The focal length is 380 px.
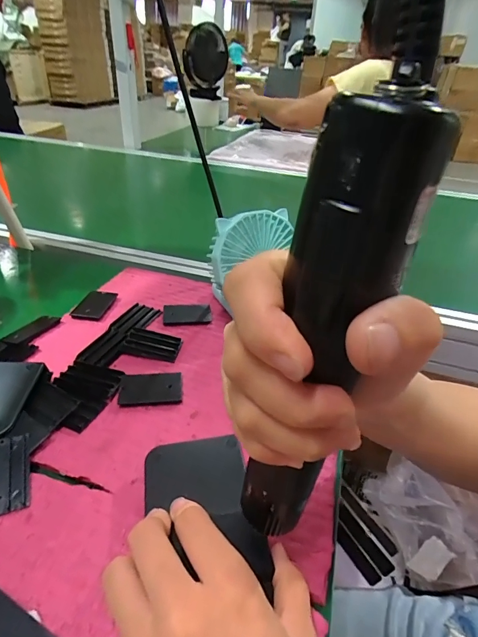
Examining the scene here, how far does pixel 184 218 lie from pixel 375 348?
1.375m

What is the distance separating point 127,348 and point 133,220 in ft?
3.904

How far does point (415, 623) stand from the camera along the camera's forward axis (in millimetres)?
391

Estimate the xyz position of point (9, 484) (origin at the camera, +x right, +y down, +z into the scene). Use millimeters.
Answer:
(-159, 115, 265)

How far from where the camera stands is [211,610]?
0.517ft

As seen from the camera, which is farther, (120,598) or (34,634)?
(34,634)

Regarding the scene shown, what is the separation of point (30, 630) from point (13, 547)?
0.051 meters

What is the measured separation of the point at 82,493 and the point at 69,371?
0.122 meters

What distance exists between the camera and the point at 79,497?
0.267 meters

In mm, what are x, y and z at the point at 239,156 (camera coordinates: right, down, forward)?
(1, -486, 1153)

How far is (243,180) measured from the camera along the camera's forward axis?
106.0 cm

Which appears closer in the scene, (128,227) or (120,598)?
(120,598)

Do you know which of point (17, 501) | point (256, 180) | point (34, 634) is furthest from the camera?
point (256, 180)

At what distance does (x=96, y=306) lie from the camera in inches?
17.83

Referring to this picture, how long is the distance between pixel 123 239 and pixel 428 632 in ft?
4.898

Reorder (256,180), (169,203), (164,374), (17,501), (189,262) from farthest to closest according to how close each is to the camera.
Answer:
(169,203), (256,180), (189,262), (164,374), (17,501)

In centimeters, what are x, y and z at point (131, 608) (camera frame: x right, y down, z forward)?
(-4.8, 12.9, 17.1)

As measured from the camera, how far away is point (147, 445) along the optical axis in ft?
0.996

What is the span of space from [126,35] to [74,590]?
122.4cm

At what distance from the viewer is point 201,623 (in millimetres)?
155

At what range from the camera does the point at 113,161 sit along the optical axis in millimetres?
1234

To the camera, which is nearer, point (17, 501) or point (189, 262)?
point (17, 501)

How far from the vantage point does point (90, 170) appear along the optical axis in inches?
50.79
